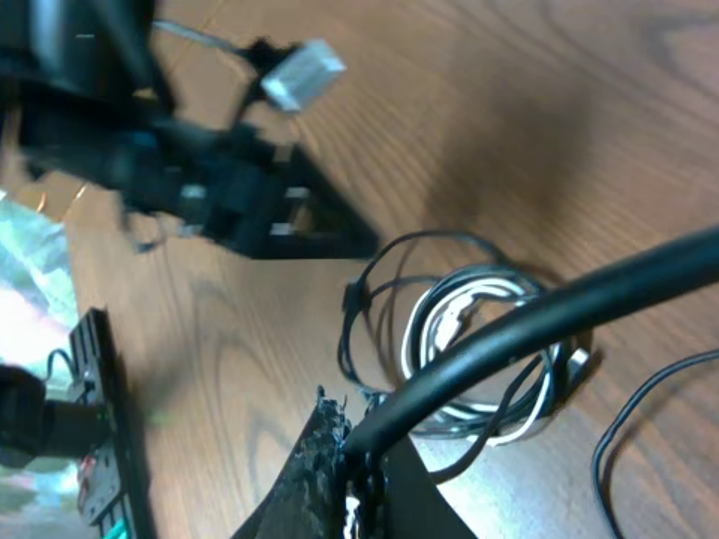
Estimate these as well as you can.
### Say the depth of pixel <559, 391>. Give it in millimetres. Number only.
312

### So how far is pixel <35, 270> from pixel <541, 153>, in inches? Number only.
40.8

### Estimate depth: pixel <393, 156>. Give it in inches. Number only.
18.8

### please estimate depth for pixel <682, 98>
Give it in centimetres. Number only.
33.8

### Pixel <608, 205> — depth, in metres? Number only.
0.341

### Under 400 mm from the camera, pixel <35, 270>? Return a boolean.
False

